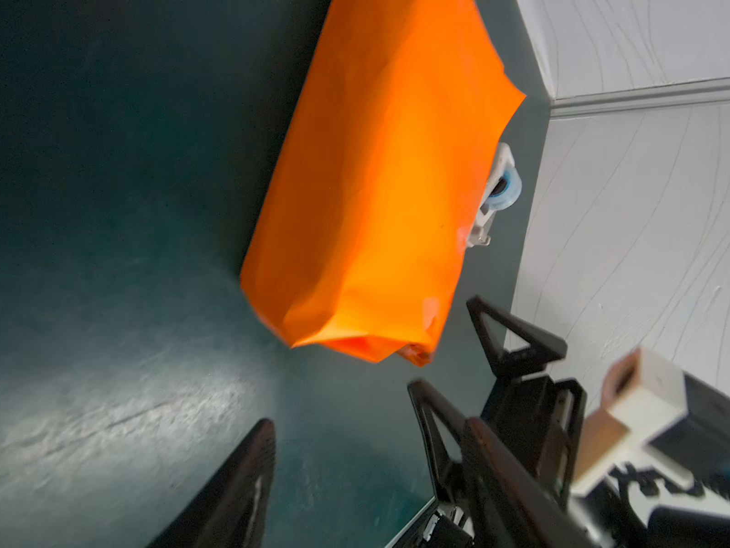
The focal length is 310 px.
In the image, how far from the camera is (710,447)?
0.137m

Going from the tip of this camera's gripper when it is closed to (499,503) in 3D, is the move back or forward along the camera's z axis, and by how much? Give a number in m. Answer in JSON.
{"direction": "back", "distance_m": 0.022}

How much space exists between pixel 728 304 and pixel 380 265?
2.368ft

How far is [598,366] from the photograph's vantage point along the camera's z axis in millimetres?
617

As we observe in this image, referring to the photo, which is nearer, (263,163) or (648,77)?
(263,163)

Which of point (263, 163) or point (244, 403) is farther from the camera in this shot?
point (244, 403)

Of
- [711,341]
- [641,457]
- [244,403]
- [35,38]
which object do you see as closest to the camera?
[35,38]

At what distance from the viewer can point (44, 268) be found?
120 millimetres

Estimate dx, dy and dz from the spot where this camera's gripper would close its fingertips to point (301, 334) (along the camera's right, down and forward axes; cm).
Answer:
(-3.0, -2.3, 4.2)

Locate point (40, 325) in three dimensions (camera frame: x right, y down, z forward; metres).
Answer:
(-0.128, 0.019, 0.122)

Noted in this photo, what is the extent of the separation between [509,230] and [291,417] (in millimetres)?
502

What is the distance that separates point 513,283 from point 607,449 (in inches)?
21.02

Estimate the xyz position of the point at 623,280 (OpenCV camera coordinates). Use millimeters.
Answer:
(514, 12, 601)

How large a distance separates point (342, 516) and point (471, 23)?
406mm

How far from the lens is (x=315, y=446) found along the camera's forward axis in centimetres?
26.2

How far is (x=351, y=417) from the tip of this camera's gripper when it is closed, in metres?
0.213

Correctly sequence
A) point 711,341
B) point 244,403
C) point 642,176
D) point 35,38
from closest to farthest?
point 35,38, point 244,403, point 711,341, point 642,176

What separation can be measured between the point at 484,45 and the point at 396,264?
155mm

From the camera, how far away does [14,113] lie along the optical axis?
0.106m

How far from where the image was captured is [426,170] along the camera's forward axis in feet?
0.554

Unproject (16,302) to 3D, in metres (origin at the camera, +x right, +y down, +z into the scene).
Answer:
(-0.130, 0.010, 0.116)

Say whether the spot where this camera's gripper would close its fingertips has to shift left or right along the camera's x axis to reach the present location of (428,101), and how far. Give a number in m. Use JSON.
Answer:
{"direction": "right", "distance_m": 0.032}

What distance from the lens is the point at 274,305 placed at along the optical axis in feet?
0.488

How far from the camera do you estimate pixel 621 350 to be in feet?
1.958

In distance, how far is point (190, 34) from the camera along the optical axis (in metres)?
0.138

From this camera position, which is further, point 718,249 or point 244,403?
point 718,249

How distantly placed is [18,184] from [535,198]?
79.2cm
